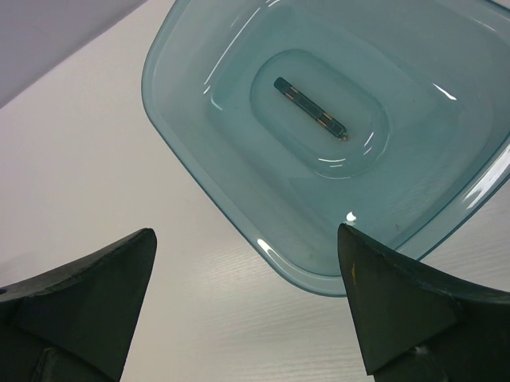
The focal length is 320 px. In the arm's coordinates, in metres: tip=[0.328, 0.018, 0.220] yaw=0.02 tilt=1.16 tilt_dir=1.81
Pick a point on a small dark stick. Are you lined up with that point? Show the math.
Small dark stick: pixel (311, 103)
Where the gripper would land, going straight down: (336, 252)
Offset right in the picture ~ -0.015 m
Offset up in the picture ~ 0.164 m
Picture right, in the arm's axes = (cos(yaw), sin(yaw)) = (cos(0.02), sin(0.02)) = (1.000, 0.020)
Picture up, in the arm's axes = (-sin(yaw), cos(yaw)) = (-0.020, 1.000)
Move = offset right * picture right + offset up * picture up = -0.015 * (1.000, 0.020) + 0.164 * (-0.020, 1.000) = (-0.018, 0.164) m
Target = tip + move = (0.328, 0.018) + (-0.018, 0.164) = (0.310, 0.182) m
Distance to move = sqrt((-0.018)**2 + 0.164**2) = 0.165 m
Lined up (within 0.02 m)? 0.165 >= 0.02, so no
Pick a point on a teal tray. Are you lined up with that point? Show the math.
Teal tray: pixel (263, 247)
Where the gripper would land, going straight down: (336, 252)
Offset right in the picture ~ -0.048 m
Offset up in the picture ~ 0.003 m
Picture right, in the arm's axes = (cos(yaw), sin(yaw)) = (cos(0.02), sin(0.02)) = (1.000, 0.020)
Picture up, in the arm's axes = (-sin(yaw), cos(yaw)) = (-0.020, 1.000)
Move = offset right * picture right + offset up * picture up = -0.048 * (1.000, 0.020) + 0.003 * (-0.020, 1.000) = (-0.048, 0.002) m
Target = tip + move = (0.328, 0.018) + (-0.048, 0.002) = (0.280, 0.020) m
Distance to move = sqrt((-0.048)**2 + 0.002**2) = 0.048 m
Lined up (within 0.02 m)? 0.048 >= 0.02, so no
